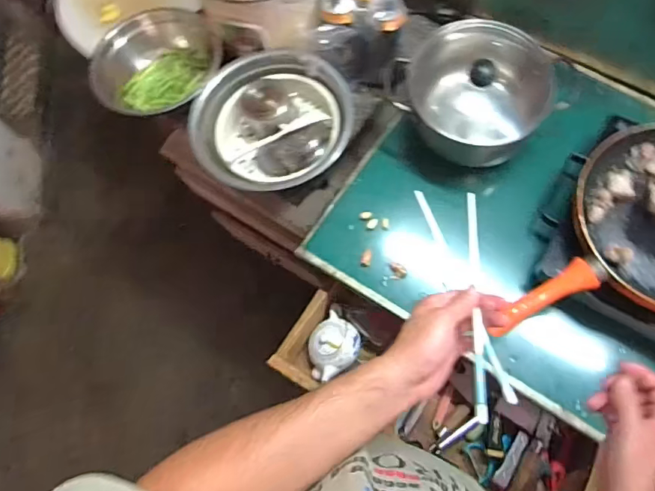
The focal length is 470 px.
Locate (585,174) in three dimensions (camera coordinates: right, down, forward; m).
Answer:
(0.379, -0.104, 0.631)

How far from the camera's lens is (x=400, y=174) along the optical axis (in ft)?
2.801

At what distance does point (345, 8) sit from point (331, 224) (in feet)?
1.161

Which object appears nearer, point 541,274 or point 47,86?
point 541,274

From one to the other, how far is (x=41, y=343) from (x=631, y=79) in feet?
6.233

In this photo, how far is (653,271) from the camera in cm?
62.6

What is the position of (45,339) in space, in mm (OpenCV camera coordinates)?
(-918, 305, 1753)

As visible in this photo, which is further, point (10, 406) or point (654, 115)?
point (10, 406)

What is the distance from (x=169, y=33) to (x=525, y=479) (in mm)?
1003

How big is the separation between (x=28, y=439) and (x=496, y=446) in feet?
5.100

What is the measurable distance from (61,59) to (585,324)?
2.072m

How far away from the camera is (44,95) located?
1962 millimetres

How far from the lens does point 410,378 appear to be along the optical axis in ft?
1.413

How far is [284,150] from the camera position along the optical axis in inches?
33.09

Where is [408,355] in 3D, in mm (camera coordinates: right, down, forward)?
(79, 100, 430)

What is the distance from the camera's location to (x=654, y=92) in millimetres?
810

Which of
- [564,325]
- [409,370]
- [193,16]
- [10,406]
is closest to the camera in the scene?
[409,370]

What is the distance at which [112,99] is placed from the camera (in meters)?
0.938

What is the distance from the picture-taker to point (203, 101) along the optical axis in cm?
80.6

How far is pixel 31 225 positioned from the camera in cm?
175.6

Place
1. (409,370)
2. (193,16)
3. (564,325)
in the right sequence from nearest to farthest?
(409,370) → (564,325) → (193,16)

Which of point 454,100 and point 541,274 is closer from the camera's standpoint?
point 541,274

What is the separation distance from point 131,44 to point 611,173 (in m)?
0.877
